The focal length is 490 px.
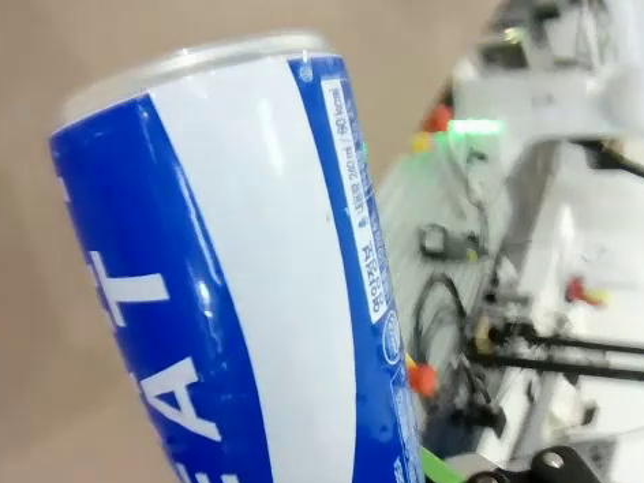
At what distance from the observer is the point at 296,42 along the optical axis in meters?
0.077

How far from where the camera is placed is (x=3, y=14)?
19.7 cm

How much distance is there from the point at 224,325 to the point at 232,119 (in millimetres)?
32

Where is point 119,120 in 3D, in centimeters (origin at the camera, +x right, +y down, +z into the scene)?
(-3.0, -1.9, 6.9)

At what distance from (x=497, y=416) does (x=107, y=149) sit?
925 mm

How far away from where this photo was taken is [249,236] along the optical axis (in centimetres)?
7.4

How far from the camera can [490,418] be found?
853mm

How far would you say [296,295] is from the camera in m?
0.078

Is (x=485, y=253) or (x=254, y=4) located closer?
(x=254, y=4)

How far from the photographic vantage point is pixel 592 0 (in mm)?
1925

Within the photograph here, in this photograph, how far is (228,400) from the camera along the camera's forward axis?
0.079 meters

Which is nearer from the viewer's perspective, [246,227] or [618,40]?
[246,227]

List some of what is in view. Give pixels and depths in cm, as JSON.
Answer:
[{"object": "blue can", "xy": [250, 354], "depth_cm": 7.8}]

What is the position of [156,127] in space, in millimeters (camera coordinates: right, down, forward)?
(-24, -17, 69)

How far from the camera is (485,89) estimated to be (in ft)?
2.777

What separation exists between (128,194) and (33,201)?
19.0 cm

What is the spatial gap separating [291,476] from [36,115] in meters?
0.224

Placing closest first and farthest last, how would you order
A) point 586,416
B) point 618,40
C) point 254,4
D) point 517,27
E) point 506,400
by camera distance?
point 254,4 < point 506,400 < point 586,416 < point 618,40 < point 517,27
